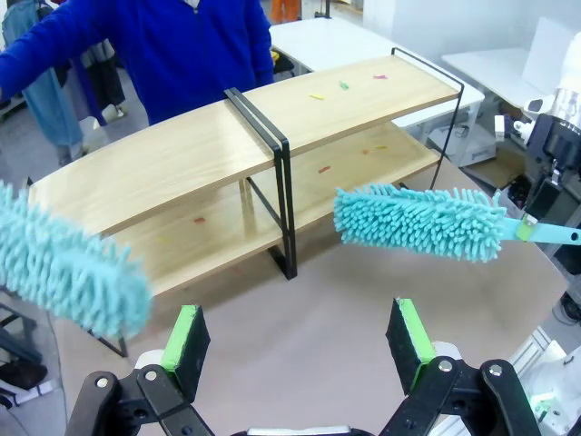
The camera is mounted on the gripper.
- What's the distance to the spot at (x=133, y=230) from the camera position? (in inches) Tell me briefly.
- The camera is separated from the spot at (x=133, y=230) by 24.1 inches.
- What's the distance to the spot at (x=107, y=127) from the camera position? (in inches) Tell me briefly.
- The camera is separated from the spot at (x=107, y=127) by 102.8 inches.
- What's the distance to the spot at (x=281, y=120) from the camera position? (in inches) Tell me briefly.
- The camera is separated from the spot at (x=281, y=120) by 19.8 inches.
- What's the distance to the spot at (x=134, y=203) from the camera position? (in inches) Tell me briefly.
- The camera is separated from the spot at (x=134, y=203) by 15.8 inches.
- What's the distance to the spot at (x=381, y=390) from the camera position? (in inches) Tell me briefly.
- The camera is separated from the spot at (x=381, y=390) by 21.9 inches.
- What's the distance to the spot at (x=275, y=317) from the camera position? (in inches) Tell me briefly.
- The camera is separated from the spot at (x=275, y=317) by 26.0 inches.
